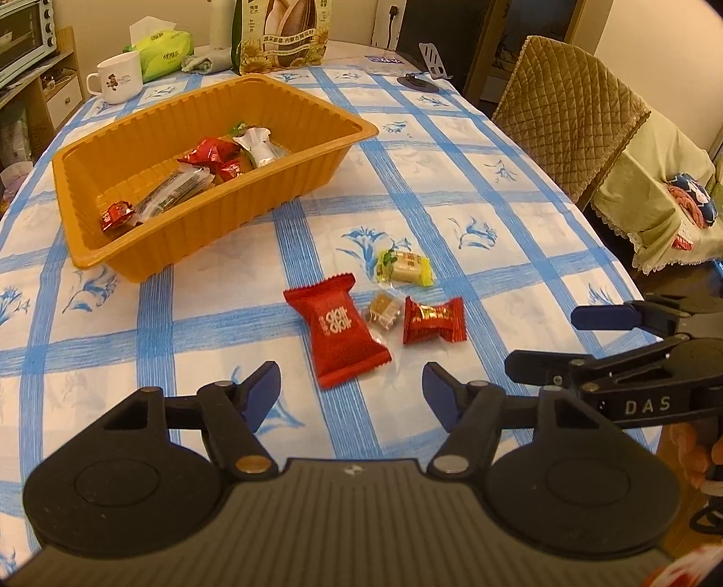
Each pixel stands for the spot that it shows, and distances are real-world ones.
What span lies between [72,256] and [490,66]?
3.136 m

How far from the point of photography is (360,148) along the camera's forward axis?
384mm

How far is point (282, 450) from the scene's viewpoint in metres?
0.177

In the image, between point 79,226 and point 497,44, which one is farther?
point 497,44

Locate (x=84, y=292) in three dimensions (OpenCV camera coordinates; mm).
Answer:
(-221, 5, 213)

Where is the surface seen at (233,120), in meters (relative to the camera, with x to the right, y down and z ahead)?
(-0.147, -0.204, 0.362)

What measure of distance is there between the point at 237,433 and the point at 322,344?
13.7 cm

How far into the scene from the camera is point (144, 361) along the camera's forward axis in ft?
0.631

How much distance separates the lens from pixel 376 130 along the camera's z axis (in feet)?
0.940

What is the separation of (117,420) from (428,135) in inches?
18.72

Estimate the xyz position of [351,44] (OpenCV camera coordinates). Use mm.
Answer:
(-3, -659, 749)

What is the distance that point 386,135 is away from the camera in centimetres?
41.6

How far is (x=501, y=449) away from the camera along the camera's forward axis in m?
0.189

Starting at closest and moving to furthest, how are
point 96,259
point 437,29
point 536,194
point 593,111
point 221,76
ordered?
1. point 96,259
2. point 536,194
3. point 221,76
4. point 593,111
5. point 437,29

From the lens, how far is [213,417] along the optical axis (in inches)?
2.95

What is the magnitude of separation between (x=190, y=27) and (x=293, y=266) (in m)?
1.251

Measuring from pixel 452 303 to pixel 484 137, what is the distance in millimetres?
370

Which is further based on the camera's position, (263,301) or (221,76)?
(221,76)

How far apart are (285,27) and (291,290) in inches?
21.34

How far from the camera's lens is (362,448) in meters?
0.184

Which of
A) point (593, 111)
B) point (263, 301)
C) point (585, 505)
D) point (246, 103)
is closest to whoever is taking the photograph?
point (585, 505)

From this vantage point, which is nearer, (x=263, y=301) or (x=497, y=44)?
(x=263, y=301)

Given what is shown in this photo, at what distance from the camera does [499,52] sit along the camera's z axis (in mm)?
2410
